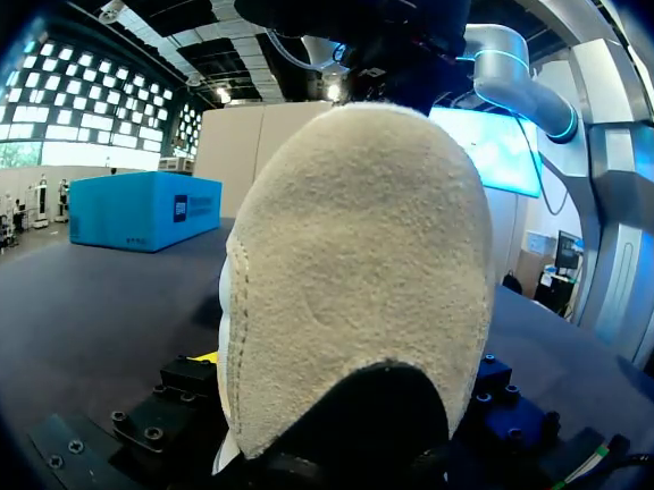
Prompt: Estimate, in the real 3D scene, the distance from the spot at pixel (464, 110) to the spot at pixel (253, 102). Use centimeters. A rough figure will do. Format: JSON
Response: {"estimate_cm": 516}

Prompt: Estimate, in the real 3D scene, the distance from the spot at pixel (513, 94) to the spot at pixel (160, 255). Use centimeters. A rough figure will do. Format: JSON
Response: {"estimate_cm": 70}

Prompt: Estimate, in the real 3D scene, the distance from the spot at pixel (263, 101) to the spot at pixel (200, 253). Use centimeters. A rough figure will do. Format: JSON
Response: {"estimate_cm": 599}

Prompt: So how far away from us is the spot at pixel (464, 110) in this picture (centimeters)? A rough figure will do. Format: JSON
Response: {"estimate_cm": 152}

Prompt: depth from camera for the spot at pixel (200, 253)
Use centimeters. A rough figure will do. Format: JSON
Response: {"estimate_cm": 38}

Prompt: How far away from the viewer does the spot at pixel (263, 101) sit (centimeters)? A rough figure will do. Format: JSON
Response: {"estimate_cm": 501}

Prompt: Which sits in front relative to the camera, the spot at pixel (253, 102) or the spot at pixel (160, 255)? Format: JSON
Response: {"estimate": "spot at pixel (160, 255)"}

